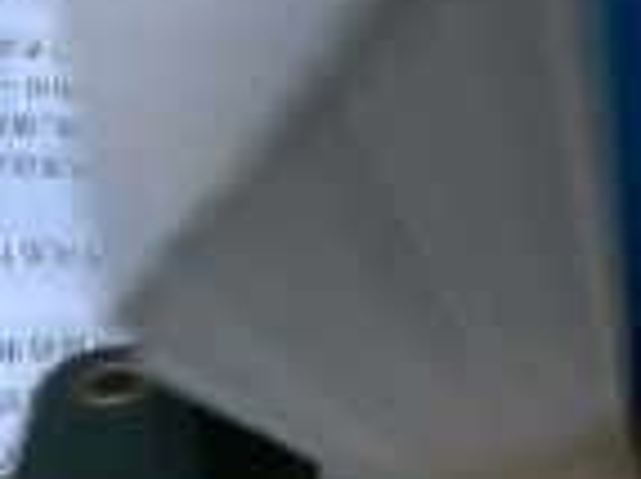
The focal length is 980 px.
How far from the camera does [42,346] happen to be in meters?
0.139

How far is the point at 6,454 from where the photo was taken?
132 millimetres

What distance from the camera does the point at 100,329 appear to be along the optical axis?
0.466ft

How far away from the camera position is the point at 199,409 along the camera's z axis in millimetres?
74

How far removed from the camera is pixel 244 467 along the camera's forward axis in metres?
0.077

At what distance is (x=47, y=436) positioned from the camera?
69 mm

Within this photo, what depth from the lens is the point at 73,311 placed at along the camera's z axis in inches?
5.59

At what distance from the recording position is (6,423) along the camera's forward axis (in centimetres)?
13.4
